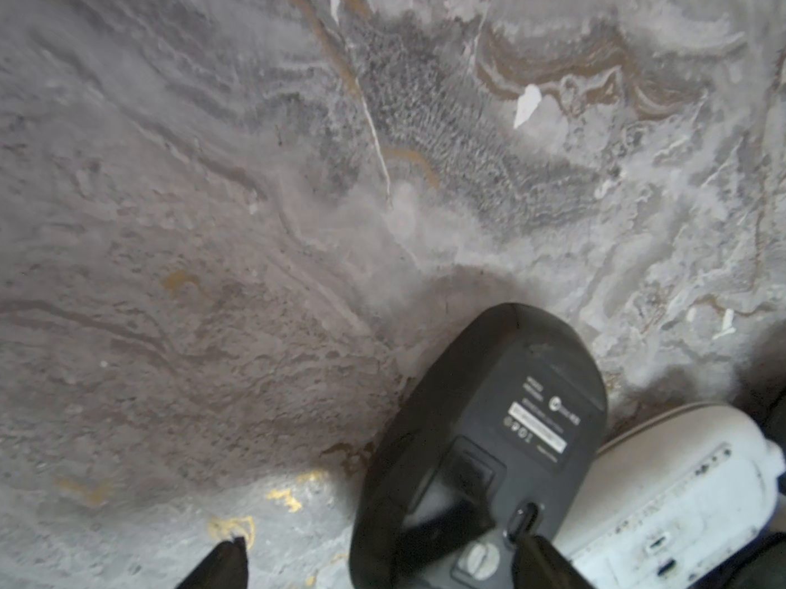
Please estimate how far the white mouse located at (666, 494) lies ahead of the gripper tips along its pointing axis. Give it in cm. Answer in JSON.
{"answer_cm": 2.8}
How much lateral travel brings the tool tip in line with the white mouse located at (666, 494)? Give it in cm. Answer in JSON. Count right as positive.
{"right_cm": 9.6}
